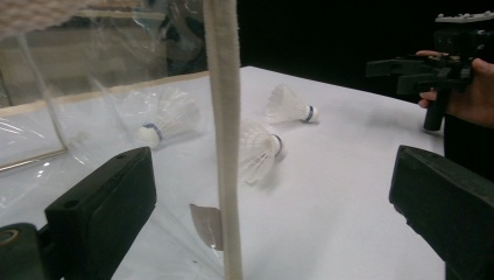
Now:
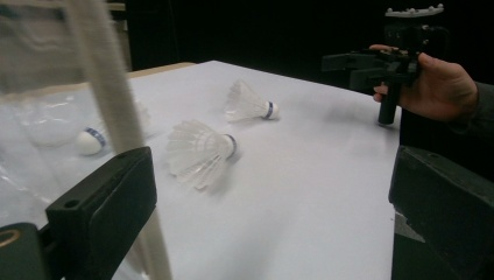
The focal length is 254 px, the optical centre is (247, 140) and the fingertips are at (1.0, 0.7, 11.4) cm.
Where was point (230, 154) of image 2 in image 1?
[276, 153]
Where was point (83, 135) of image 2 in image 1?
[144, 130]
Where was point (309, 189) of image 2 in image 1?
[355, 189]
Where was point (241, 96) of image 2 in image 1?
[284, 99]
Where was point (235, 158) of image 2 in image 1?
[280, 157]
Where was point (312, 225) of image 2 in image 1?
[361, 223]
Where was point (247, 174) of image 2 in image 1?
[293, 172]
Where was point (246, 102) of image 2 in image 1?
[287, 105]
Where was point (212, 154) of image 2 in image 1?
[259, 152]
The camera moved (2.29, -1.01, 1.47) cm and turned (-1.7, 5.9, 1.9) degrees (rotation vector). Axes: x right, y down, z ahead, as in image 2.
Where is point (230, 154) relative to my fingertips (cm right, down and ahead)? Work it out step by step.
Match in image 1: (276, 153)
Lens distortion: small
With the camera's turn undone = (276, 153) rotated by (1.7, -5.9, -1.9) degrees = (250, 145)
Parallax in x = 250 − 230 = 20 px
Pixels from centre = 250 − 247 = 3 px
Depth = (focal length × move right − pixels from centre × move ahead) ÷ parallax = (254 × 2.29 − 3 × 1.47) ÷ 20 = (581.66 − 4.41) ÷ 20 = 577.25 ÷ 20 = 28.9 cm
Right of the camera = (x − centre x) × depth ÷ focal length = (230 − 247) × 28.9 ÷ 254 = -1.9 cm
Down from the camera = (y − centre y) × depth ÷ focal length = (154 − 140) × 28.9 ÷ 254 = 1.6 cm
From the fingertips = (right, down, depth) − fingertips = (-1.9, 1.6, 28.9) − (1.0, 0.7, 11.4) = (-2.9, 0.9, 17.5) cm
Between the fingers? no
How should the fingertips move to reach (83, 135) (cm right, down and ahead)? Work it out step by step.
Match in image 1: (144, 130)
Lens distortion: small, but the parallax is too slight for a reliable depth
Depth by eye ≈ 25.7 cm
Right of the camera ≈ -16.8 cm
Down from the camera ≈ -0.4 cm
From the fingertips = (right, down, depth) − fingertips = (-16.8, -0.4, 25.7) − (1.0, 0.7, 11.4) = (-17.8, -1.1, 14.3) cm
Between the fingers? no
